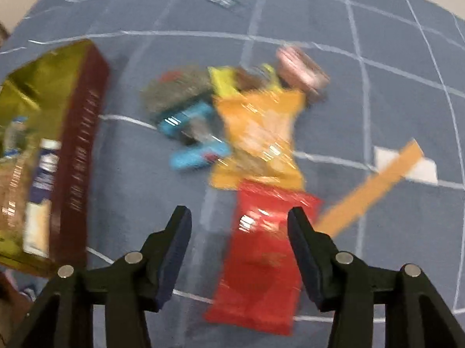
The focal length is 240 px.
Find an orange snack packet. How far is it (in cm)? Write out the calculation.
Position in the image: (258, 119)
Edges: (257, 90), (257, 181)
Apparent size = 181 - 90 = 91 px
Real size ~ 7.0 cm
Depth = focal length * real size / apparent size = 240 * 7.0 / 91 = 18.5 cm
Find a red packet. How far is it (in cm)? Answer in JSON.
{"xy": [258, 288], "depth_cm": 14.1}
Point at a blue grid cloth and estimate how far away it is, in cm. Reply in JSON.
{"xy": [410, 70], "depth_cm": 22.0}
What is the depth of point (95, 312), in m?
0.139
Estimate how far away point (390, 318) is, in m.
0.050
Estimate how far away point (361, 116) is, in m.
0.199
